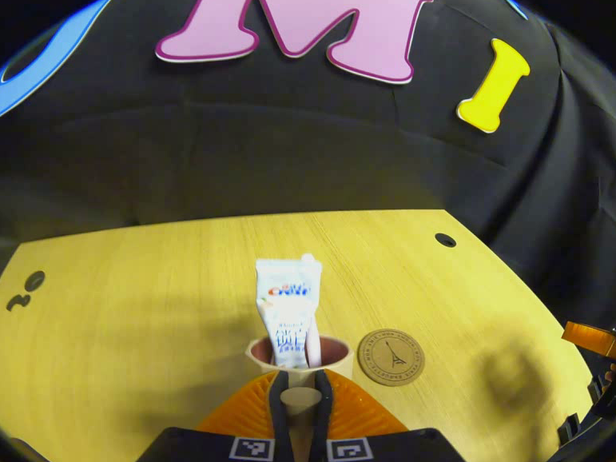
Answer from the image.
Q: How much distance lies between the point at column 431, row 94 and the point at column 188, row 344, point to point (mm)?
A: 580 mm.
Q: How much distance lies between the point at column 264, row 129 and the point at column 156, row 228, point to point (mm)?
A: 281 mm.
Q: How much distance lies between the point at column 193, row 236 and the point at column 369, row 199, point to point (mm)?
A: 372 mm.
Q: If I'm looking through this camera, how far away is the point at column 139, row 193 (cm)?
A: 35.7 cm.
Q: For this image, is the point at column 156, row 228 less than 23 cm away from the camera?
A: No.
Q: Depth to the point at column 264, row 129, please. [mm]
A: 353 mm.
